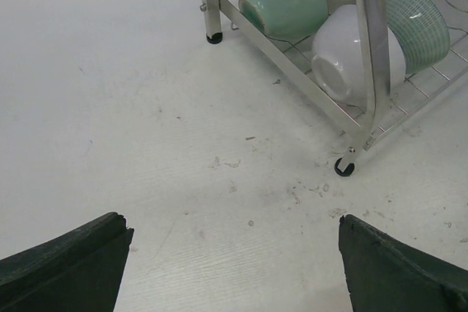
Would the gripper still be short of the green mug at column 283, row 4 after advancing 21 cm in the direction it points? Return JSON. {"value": true}
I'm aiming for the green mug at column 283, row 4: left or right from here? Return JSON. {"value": "right"}
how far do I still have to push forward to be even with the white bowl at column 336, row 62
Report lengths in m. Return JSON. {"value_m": 0.239}
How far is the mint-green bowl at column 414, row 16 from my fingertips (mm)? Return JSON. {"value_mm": 333}
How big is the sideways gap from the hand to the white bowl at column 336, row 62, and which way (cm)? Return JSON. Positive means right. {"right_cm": 9.6}
